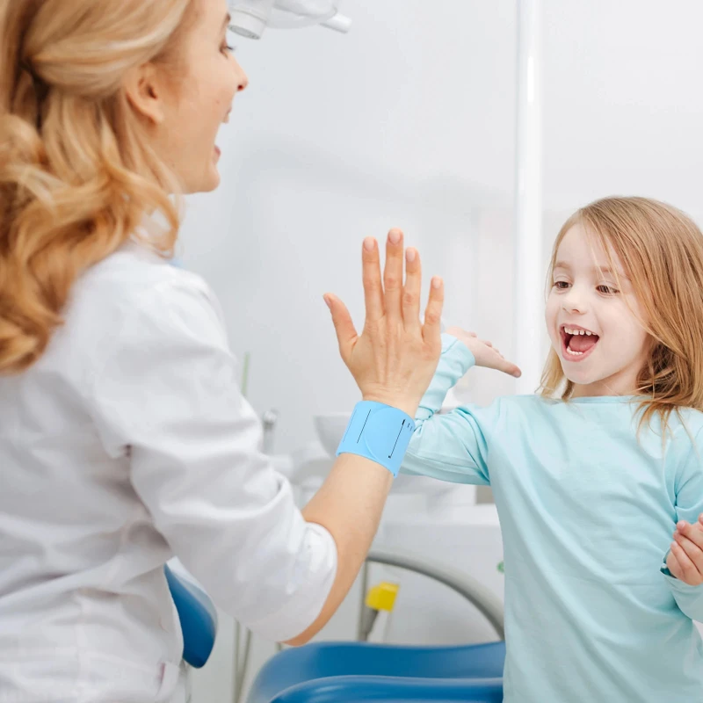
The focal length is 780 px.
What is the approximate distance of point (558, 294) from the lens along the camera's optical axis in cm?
112

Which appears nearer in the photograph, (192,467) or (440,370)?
(192,467)

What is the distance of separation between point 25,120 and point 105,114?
0.23 ft

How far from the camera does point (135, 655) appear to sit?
2.19ft

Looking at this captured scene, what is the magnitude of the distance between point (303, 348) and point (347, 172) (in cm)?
51

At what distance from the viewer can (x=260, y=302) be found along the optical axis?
87.8 inches

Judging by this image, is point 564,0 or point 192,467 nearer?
point 192,467

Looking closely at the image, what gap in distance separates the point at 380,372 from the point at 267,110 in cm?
167

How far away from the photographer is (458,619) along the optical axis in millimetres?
1539

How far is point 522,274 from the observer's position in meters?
1.49

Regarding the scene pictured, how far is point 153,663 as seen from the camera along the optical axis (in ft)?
2.25

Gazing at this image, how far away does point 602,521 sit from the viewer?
101cm

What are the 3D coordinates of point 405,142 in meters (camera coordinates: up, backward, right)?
(0.58, -2.15, 0.15)

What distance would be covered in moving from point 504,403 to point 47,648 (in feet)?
2.44

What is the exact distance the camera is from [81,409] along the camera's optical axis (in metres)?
0.62

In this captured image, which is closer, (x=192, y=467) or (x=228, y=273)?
(x=192, y=467)

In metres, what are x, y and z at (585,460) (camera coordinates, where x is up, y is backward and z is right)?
(-0.15, -1.04, 0.31)

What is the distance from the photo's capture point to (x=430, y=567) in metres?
1.44

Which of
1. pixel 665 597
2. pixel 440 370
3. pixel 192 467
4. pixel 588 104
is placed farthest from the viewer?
pixel 588 104

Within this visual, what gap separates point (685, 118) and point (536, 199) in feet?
2.04

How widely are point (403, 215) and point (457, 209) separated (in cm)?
15

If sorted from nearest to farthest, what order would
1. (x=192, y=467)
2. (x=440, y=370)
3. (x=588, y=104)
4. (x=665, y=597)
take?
(x=192, y=467) < (x=665, y=597) < (x=440, y=370) < (x=588, y=104)

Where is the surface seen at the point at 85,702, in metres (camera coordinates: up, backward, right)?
(-0.28, -0.61, -0.21)
